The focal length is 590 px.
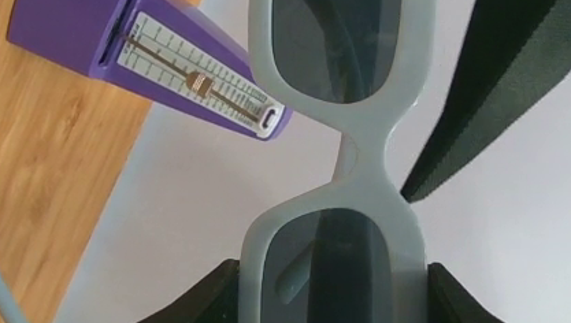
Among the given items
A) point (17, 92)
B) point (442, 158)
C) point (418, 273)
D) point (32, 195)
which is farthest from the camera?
point (32, 195)

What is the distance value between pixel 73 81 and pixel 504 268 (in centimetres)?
49.8

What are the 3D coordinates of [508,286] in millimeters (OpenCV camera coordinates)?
(264, 148, 662)

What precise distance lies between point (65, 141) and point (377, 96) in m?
0.530

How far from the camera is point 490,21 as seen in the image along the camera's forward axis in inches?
5.52

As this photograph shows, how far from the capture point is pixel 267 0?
146 mm

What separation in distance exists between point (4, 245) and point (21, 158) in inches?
4.48

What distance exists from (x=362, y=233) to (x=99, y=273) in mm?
758

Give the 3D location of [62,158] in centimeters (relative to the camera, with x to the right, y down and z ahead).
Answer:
(-22.2, -0.2, 62.7)

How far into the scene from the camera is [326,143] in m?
0.724

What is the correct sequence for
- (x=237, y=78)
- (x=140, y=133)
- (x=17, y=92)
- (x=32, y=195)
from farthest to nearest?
(x=140, y=133), (x=32, y=195), (x=17, y=92), (x=237, y=78)

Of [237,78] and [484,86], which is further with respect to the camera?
[237,78]

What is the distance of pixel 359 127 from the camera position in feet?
0.451

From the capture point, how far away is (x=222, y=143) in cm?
75.5

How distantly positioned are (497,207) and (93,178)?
0.468m

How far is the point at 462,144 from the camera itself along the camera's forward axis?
15.6 cm

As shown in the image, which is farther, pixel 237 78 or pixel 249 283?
pixel 237 78

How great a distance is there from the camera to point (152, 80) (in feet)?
1.510

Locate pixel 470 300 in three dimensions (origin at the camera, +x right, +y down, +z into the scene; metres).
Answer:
(0.035, 0.026, 0.107)

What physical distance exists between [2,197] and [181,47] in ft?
0.815

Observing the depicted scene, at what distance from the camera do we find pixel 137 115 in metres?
0.724

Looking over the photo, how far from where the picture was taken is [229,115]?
456 millimetres

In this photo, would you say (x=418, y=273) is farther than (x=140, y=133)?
No
